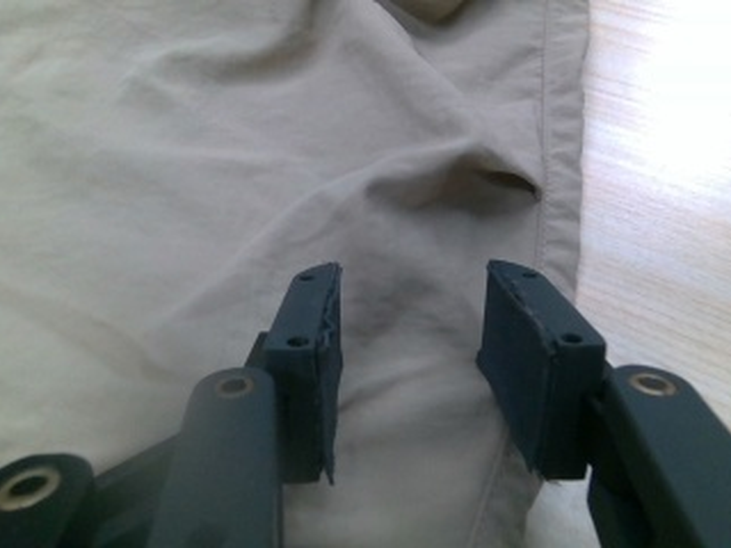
Assess if pixel 437,256 is at a larger distance from the camera than pixel 85,140. Return JSON.
=> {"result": false}
Where along the depth axis is pixel 129,455, counting from the camera, in mm? Return JSON.
=> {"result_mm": 100}
What's the distance to pixel 574,279 from the camera position, in mm? Return JSON.
=> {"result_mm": 121}
